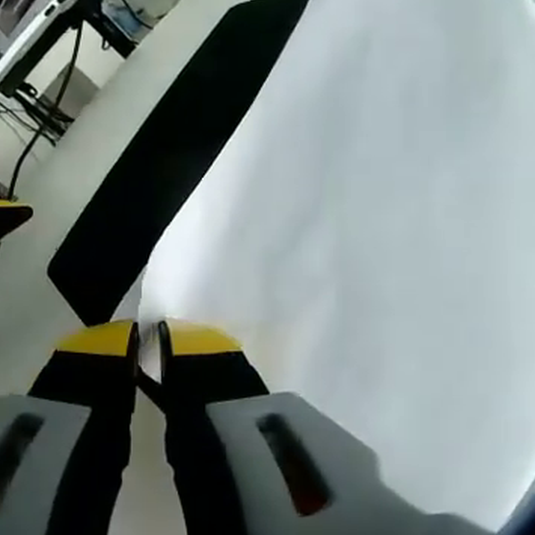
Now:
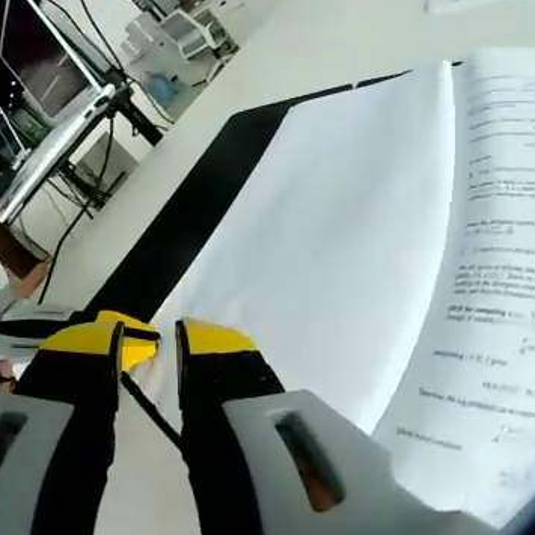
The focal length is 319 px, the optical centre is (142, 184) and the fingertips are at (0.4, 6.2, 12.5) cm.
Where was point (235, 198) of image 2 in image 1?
[255, 98]
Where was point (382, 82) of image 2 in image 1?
out of view
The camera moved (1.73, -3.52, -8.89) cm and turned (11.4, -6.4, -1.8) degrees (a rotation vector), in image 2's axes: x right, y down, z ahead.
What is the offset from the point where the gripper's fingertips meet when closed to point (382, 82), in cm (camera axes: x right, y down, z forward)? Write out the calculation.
Same point in image 1: out of view, so can't triangulate
Estimated depth ≈ 20.8 cm
Right of the camera ≈ 20.8 cm
Down from the camera ≈ -8.9 cm
From the fingertips = (right, down, depth) - fingertips = (20.8, -8.9, 20.8) - (0.4, 6.2, 12.5) = (20.4, -15.1, 8.3) cm
Between the fingers? no
